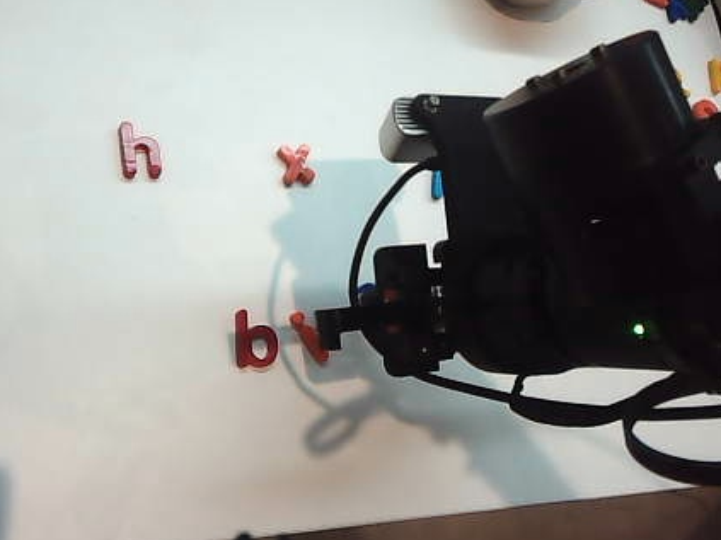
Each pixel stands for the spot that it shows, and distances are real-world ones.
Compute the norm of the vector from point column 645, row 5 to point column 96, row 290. 51.2 centimetres
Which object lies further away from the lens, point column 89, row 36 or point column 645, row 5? Point column 645, row 5
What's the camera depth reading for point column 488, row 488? 46.8 centimetres
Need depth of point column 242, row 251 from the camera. 44.1 centimetres
